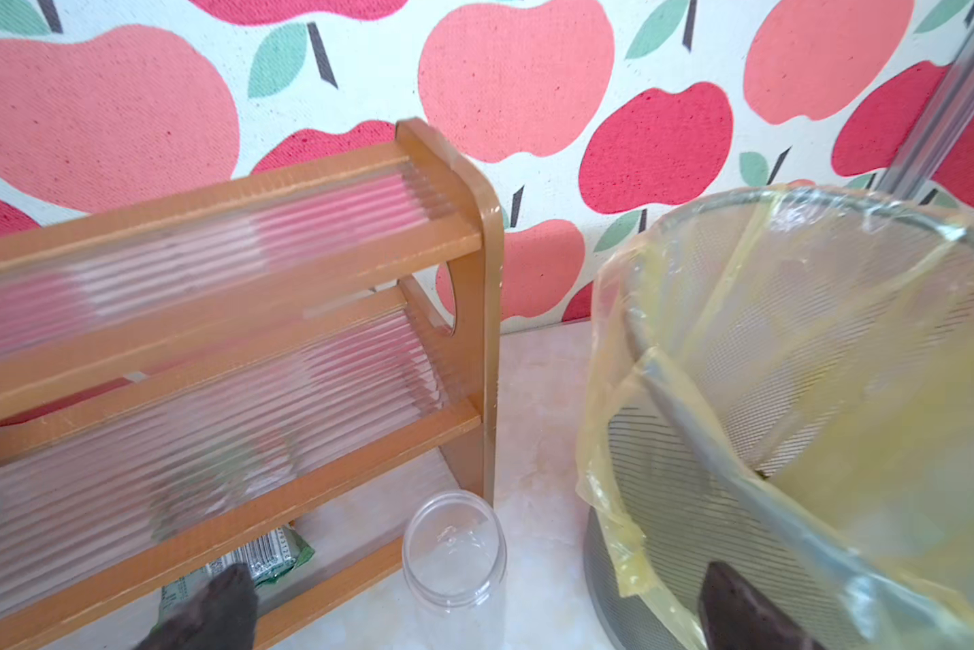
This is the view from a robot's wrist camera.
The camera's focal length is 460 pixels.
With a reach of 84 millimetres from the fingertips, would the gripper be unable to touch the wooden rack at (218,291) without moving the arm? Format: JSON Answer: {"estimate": true}
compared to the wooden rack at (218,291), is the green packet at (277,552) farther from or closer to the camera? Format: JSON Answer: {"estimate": "farther"}
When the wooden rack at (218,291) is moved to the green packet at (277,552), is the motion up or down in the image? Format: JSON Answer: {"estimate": "down"}
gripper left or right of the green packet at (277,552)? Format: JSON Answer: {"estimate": "right"}
